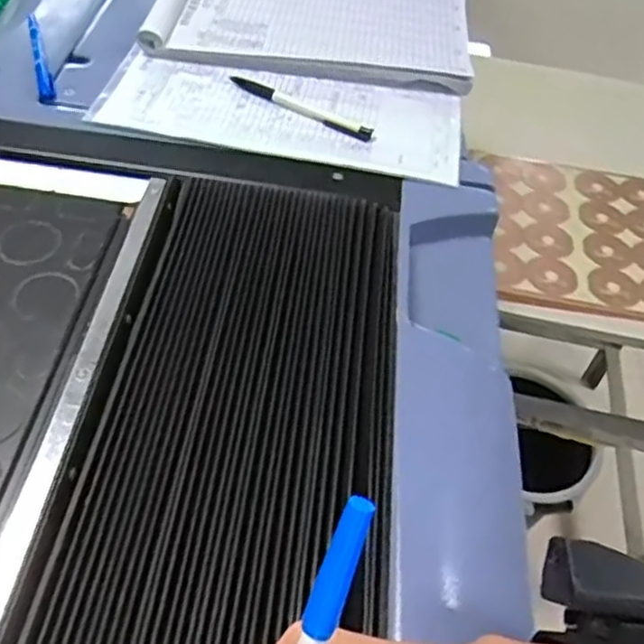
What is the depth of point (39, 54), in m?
0.626
